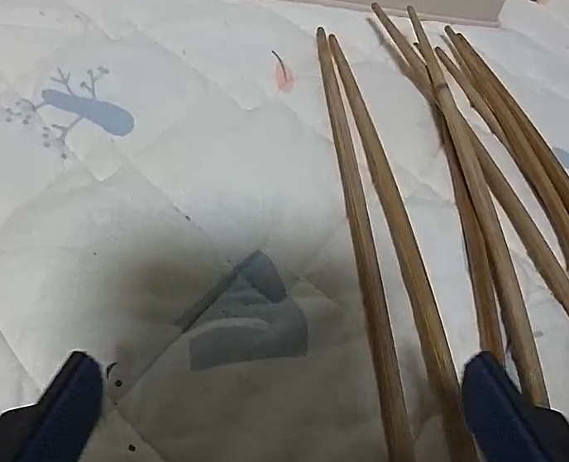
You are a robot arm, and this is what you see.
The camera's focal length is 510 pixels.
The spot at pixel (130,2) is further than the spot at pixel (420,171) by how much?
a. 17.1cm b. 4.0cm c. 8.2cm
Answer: b
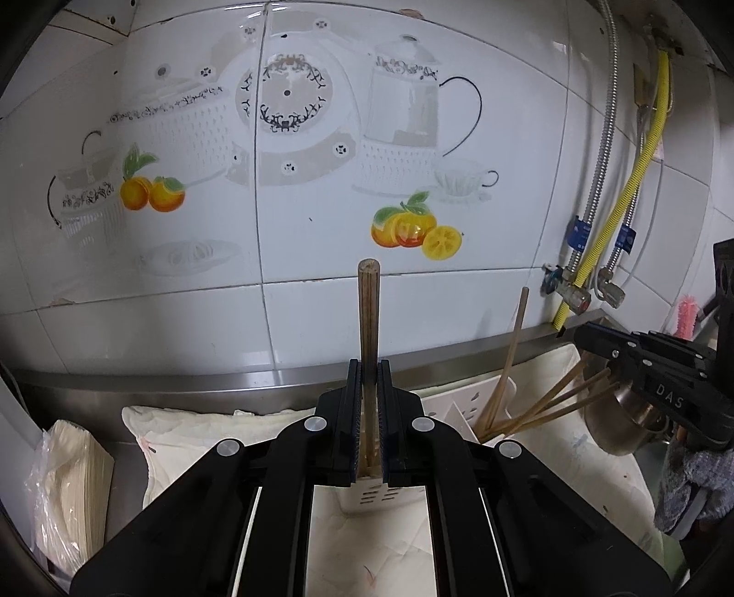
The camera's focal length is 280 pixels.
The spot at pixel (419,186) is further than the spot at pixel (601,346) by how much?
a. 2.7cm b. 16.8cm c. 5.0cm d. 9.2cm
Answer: d
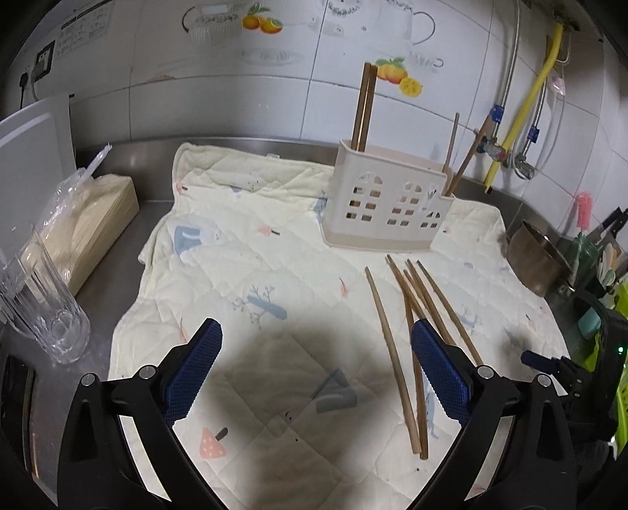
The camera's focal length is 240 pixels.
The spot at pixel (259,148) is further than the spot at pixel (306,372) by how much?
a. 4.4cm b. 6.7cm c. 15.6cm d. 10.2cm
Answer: c
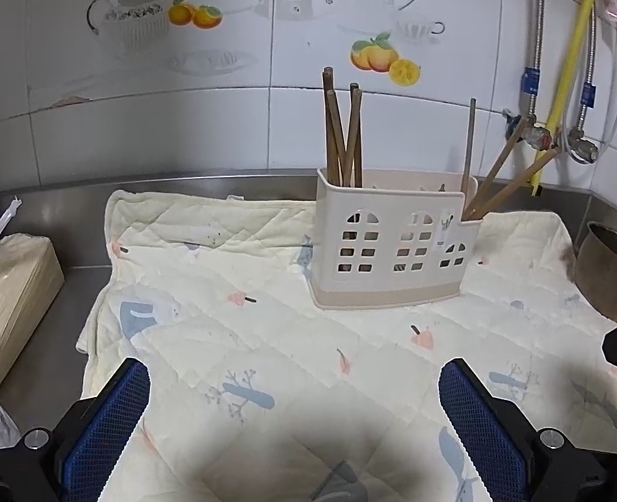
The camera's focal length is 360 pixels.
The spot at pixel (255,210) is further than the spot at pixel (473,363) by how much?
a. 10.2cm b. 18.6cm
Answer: a
